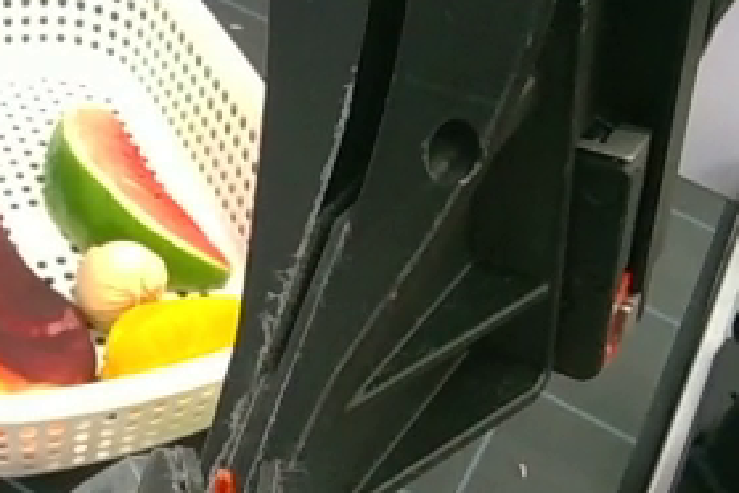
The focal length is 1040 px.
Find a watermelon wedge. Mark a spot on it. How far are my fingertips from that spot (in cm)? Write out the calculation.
Where the fingertips would meet: pixel (236, 485), depth ≈ 14.9 cm
Watermelon wedge: pixel (107, 194), depth ≈ 53.6 cm
Ahead = object depth − fingertip depth = 53.6 − 14.9 = 38.7 cm
Right of the fingertips ≈ -7.5 cm
Down from the fingertips ≈ -10.2 cm
Total distance = √(ahead² + right² + down²) = √(38.7² + (-7.5)² + (-10.2)²) = 40.7 cm
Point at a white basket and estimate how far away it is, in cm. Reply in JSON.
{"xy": [11, 22], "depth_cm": 64.5}
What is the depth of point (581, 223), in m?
0.18
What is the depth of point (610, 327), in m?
0.19
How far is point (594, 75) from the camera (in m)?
0.17
